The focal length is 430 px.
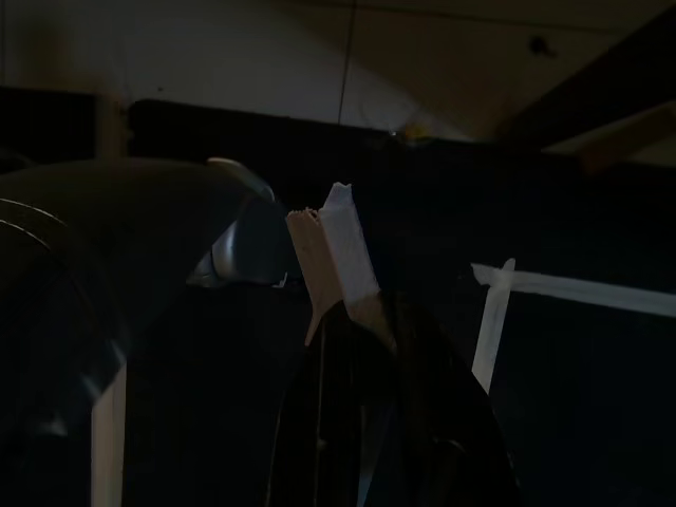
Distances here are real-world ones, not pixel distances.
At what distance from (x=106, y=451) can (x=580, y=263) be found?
2.606ft

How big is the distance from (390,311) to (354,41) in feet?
2.21

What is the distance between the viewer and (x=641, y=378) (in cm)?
62.5

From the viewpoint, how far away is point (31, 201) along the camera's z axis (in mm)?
161

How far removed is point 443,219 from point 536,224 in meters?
0.14

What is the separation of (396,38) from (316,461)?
2.329ft

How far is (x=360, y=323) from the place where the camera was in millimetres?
91

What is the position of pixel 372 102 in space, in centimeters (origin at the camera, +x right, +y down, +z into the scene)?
(5.7, -22.8, 66.8)

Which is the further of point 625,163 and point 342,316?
point 625,163

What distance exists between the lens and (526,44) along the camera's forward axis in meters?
0.65

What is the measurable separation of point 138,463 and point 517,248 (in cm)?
68.6

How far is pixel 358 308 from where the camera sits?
92 mm

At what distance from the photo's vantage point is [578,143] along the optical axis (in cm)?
62.6

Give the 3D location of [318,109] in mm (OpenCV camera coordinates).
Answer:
(-28, -222, 680)

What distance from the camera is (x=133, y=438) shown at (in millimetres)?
687

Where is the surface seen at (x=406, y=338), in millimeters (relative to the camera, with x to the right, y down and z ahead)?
(14, 17, 83)

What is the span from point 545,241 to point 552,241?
0.01 m

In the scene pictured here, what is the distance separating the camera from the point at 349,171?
2.207 ft

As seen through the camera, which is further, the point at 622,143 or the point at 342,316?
the point at 622,143

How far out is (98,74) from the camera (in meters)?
0.73
